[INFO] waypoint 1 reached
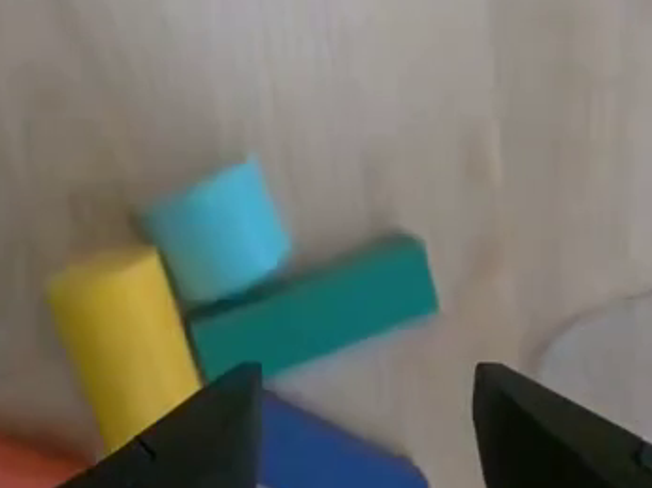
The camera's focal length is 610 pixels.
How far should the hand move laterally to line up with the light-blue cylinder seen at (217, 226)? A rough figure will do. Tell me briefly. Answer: Maybe 36 mm left.
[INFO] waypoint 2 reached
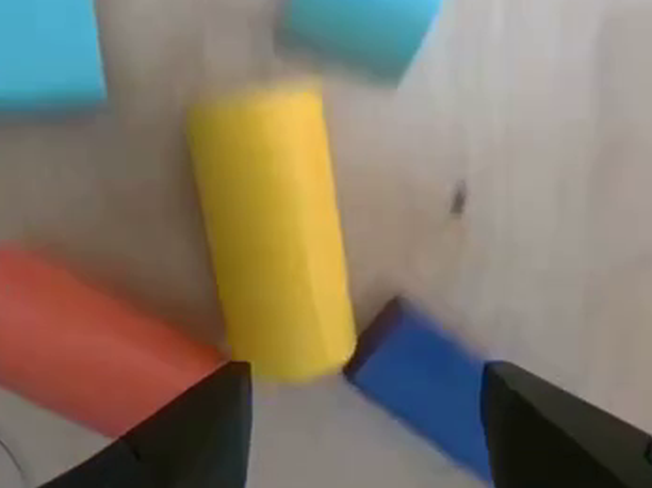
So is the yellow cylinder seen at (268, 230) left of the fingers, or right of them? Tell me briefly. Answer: I'm going with left.
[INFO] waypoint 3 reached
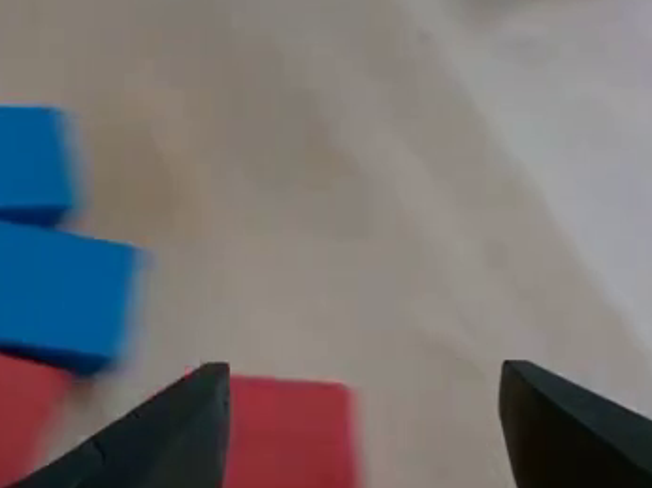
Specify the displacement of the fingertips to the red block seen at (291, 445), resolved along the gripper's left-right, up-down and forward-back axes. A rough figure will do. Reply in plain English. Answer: 16 mm left, 29 mm down and 21 mm forward in the hand's frame.
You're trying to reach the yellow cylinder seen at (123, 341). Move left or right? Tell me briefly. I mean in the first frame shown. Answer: Hmm, left.
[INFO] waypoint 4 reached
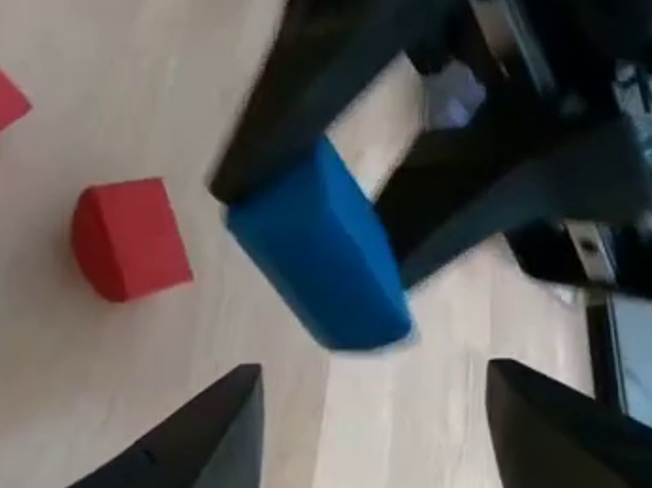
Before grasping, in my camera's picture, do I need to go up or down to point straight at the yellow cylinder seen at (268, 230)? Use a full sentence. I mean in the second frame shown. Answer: It has to go up to point at the yellow cylinder seen at (268, 230).
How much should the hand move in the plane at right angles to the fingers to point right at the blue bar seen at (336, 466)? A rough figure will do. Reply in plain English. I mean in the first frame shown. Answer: Needs 3 mm left and 71 mm down to point at the blue bar seen at (336, 466).
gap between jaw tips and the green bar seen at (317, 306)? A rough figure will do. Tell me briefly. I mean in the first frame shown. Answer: approx 71 mm
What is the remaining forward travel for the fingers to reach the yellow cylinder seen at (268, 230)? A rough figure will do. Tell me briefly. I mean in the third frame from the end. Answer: About 22 mm, forward only.
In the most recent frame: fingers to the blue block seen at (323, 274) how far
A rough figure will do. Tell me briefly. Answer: The gap is 24 mm.
